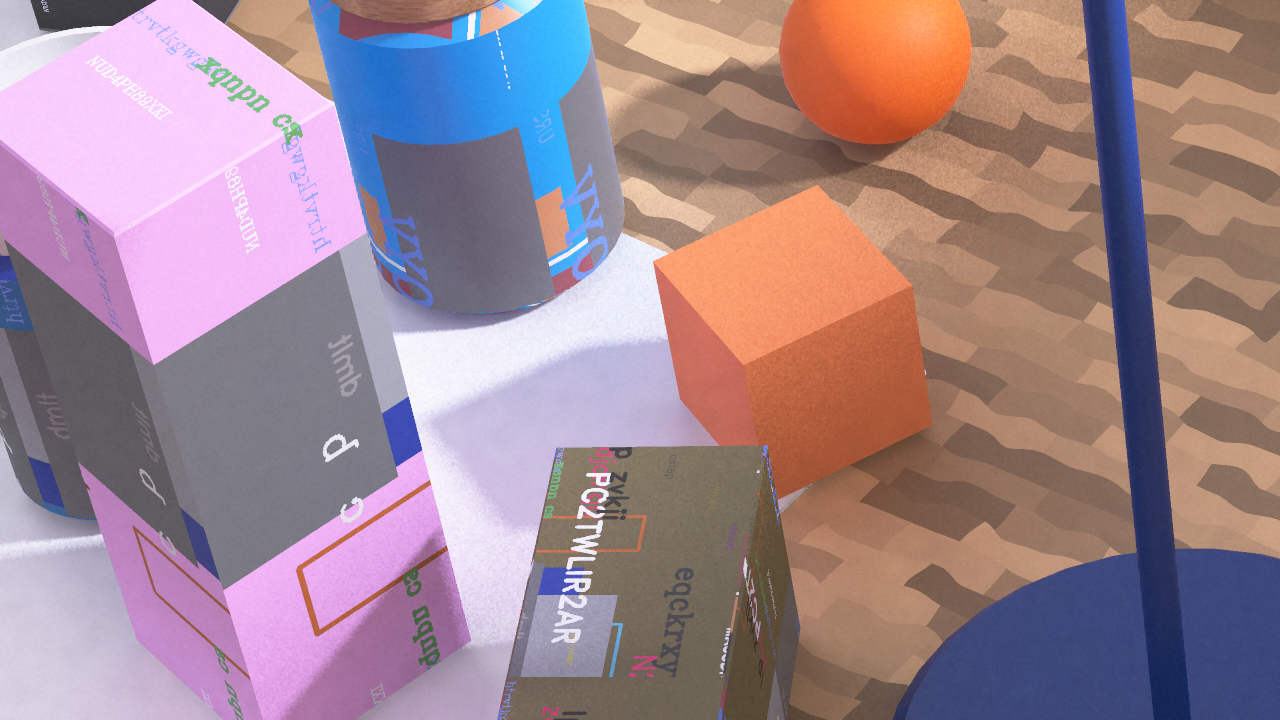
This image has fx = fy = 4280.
### The spot at pixel (563, 638) from the spot at pixel (201, 602), distance? In centimeters, please. Round it.
11 centimeters.

### Quick one: depth of the spot at pixel (709, 648)? In centimeters, please. Round it.
110 centimeters.

### Tell me the distance from the viewpoint to the block at (795, 339). In centimeters, please. Round it.
121 centimeters.

### How far apart are the spot at pixel (542, 713) and the block at (795, 339) in real space, point to point? In centimeters, please. Round it.
17 centimeters.

### what depth is the spot at pixel (1268, 515) at
In centimeters, please. Round it.
121 centimeters.

### How far are the spot at pixel (1268, 515) and the spot at pixel (709, 648) from each other? In centimeters, please. Round it.
20 centimeters.

### Find the depth of the spot at pixel (961, 254). In centimeters, please. Round it.
131 centimeters.

